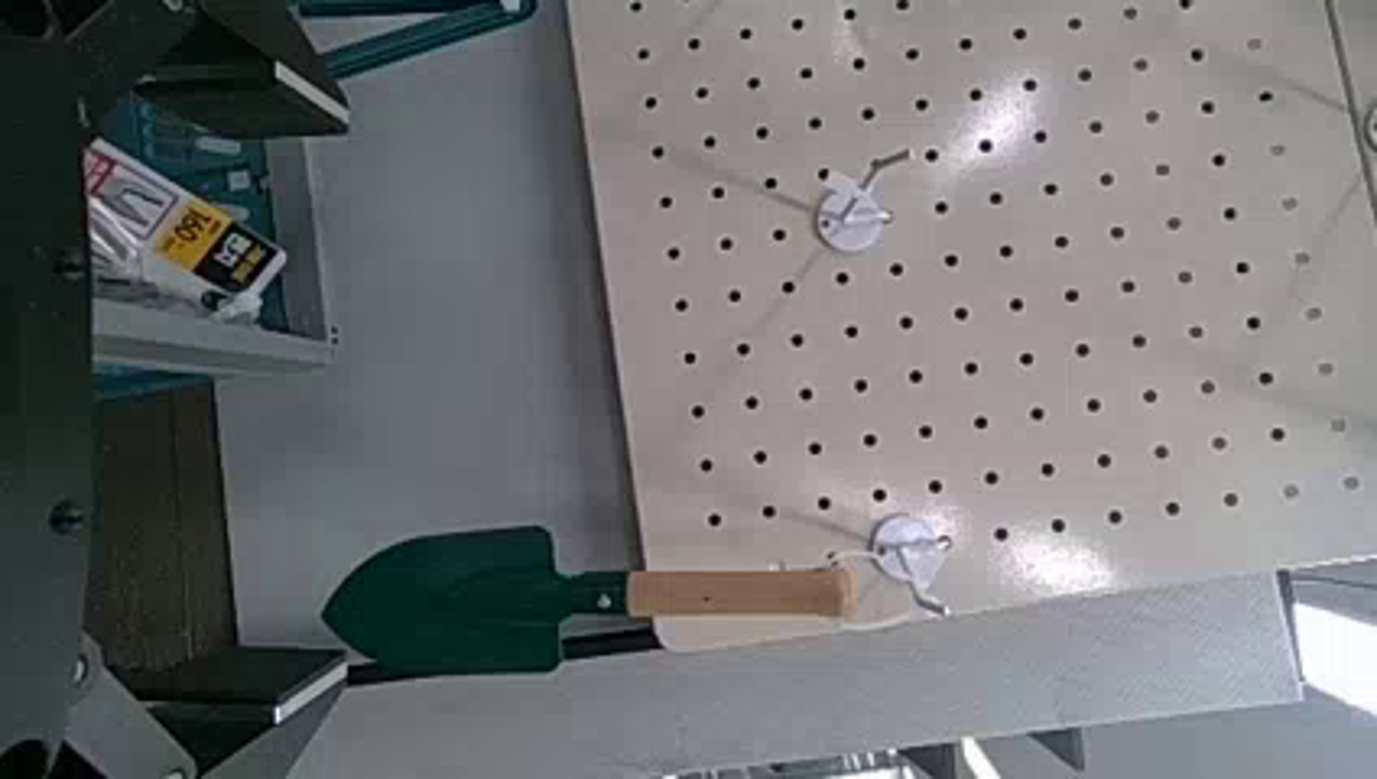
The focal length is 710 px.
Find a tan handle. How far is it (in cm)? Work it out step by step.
Position in the image: (667, 592)
Endpoints: (628, 592), (852, 592)
Span in pixels = 852 - 628 = 224 px
Real span ≈ 9.0 cm
Depth = focal length * real span / span in pixels = 710 * 9.0 / 224 = 28.5 cm
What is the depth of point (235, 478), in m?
0.426
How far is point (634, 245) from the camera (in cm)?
38.4
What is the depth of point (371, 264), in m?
0.425
